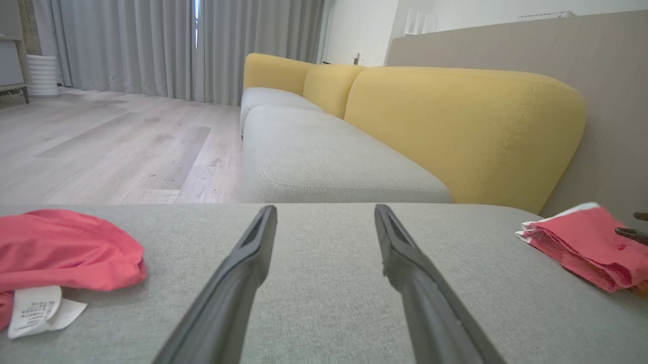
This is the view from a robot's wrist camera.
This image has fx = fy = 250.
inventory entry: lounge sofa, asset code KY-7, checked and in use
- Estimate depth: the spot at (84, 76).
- about 2.64 metres
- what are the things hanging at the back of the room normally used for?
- curtains are used to cover windows and block light or give privacy.
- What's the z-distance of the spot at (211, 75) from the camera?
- about 3.02 metres
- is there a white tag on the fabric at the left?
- yes, there is
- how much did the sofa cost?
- i can't tell the sofa's price from a photo.
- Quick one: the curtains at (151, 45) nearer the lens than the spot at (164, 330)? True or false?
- false
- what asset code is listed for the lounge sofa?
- the asset code listed is KY-7.
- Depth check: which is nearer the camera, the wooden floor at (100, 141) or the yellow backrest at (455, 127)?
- the yellow backrest
